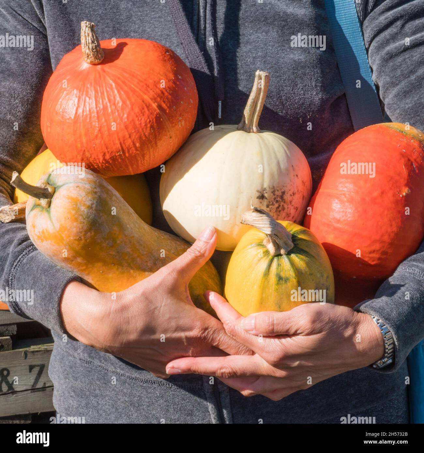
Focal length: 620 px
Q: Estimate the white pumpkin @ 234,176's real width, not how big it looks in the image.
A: Approx. 135 millimetres
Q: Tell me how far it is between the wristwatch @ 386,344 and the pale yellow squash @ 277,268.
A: Approx. 117 millimetres
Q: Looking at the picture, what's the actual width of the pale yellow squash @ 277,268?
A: Approx. 88 millimetres
